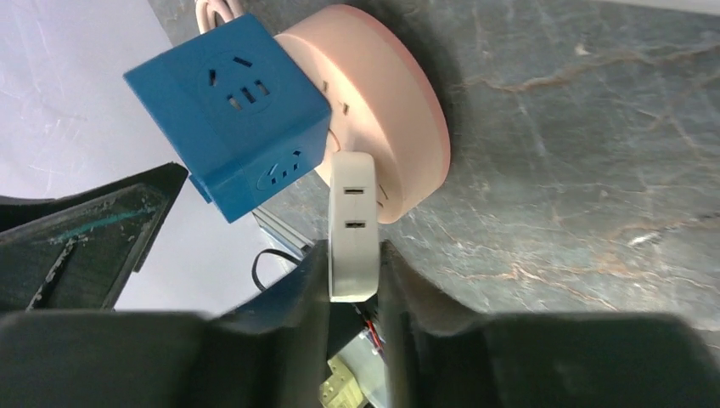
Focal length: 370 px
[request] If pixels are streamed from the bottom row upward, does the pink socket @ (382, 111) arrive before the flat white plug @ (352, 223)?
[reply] no
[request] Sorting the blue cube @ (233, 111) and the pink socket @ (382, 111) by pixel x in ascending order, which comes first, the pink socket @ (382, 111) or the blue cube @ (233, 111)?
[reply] the blue cube
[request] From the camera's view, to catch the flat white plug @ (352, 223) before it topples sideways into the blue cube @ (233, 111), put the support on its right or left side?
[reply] left
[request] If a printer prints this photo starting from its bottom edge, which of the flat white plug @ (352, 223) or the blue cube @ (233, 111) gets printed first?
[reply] the flat white plug
